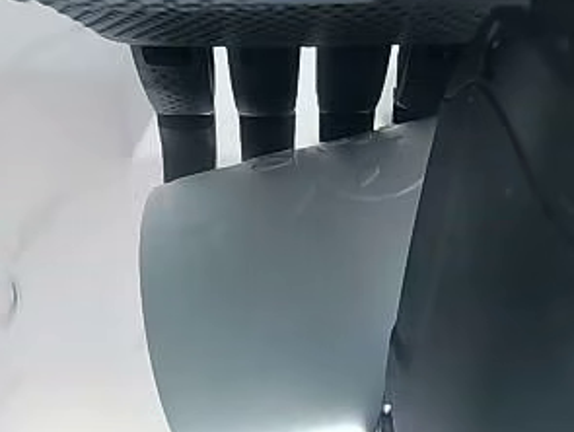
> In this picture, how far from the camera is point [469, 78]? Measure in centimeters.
6.3
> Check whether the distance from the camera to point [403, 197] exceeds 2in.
Yep
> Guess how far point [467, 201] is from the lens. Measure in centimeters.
6.5
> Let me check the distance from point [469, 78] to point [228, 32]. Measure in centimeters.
5.2
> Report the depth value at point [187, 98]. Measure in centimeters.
13.9
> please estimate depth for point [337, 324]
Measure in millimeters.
95
